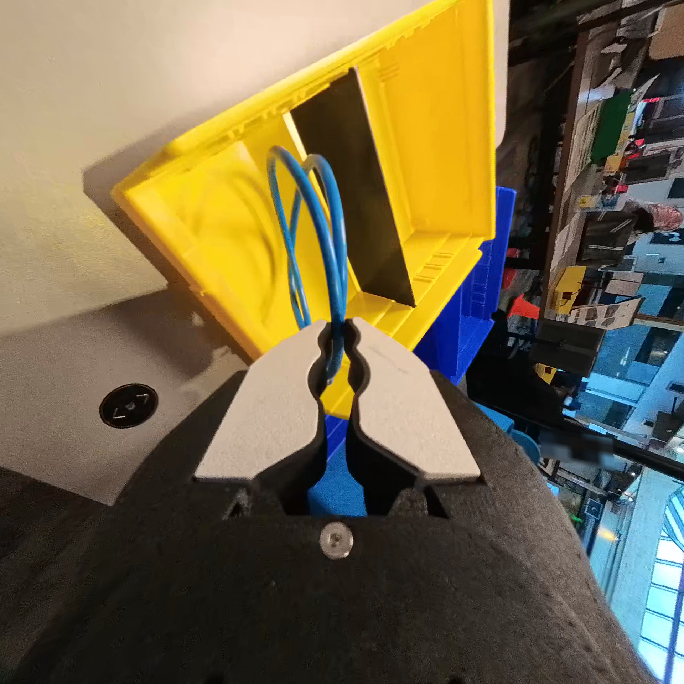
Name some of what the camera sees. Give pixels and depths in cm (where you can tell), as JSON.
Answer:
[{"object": "black divider", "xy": [355, 185], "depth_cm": 23.7}, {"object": "blue bin", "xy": [477, 296], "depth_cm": 61.9}, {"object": "blue ethernet cord", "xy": [322, 229]}, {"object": "yellow bin", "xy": [207, 222], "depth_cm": 21.0}, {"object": "round black button", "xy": [128, 406], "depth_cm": 21.0}]

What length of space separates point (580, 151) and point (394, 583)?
81.46 inches

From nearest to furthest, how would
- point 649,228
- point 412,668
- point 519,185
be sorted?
point 412,668, point 649,228, point 519,185

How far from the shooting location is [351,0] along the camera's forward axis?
245mm

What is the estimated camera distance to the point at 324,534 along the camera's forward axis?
0.051 metres

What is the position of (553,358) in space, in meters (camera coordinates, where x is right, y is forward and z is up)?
(1.129, 1.535, -0.089)

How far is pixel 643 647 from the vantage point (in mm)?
3888

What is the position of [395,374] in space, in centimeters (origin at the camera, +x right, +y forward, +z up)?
(1.8, 9.4, -1.1)

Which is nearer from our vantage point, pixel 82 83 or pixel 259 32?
pixel 82 83

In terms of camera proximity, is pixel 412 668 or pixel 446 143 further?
pixel 446 143

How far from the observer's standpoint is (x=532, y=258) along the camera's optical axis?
189.7 cm

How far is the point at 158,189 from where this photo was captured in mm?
184

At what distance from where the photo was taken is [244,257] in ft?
0.781

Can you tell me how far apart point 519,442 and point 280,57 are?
70.7 centimetres

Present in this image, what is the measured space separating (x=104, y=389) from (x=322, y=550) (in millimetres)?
217

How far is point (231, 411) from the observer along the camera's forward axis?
3.16 inches

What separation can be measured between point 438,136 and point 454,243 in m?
0.114

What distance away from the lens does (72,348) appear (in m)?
0.179
